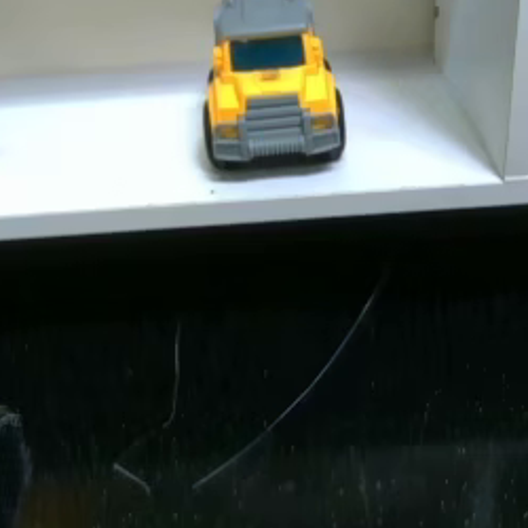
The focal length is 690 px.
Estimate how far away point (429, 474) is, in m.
0.285
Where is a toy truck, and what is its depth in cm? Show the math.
Location: (273, 106)
Opposite edges: (210, 76), (330, 68)
Size in the image = sqrt((330 - 210)**2 + (76 - 68)**2) = 120 px
Real size ~ 5.5 cm
Depth = focal length * real size / size in the image = 690 * 5.5 / 120 = 31.6 cm
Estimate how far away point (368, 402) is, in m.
0.324
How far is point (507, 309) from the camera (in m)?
0.376
